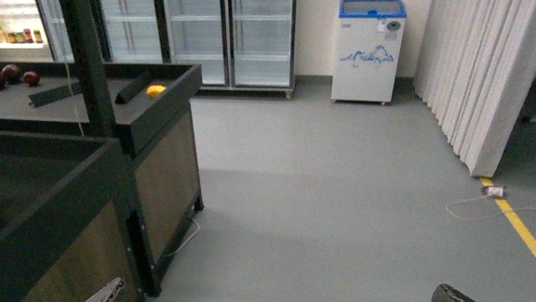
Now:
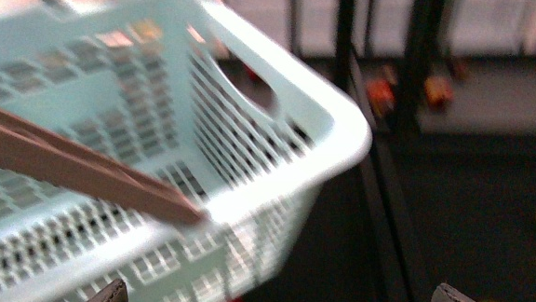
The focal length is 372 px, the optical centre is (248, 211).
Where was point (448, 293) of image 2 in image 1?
on the gripper
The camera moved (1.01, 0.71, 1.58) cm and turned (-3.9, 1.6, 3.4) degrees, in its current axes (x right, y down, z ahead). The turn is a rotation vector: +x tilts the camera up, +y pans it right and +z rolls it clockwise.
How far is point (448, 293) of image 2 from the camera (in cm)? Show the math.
Match in image 1: it moves with the camera, so can't triangulate
Estimated depth ≈ 9.5 cm
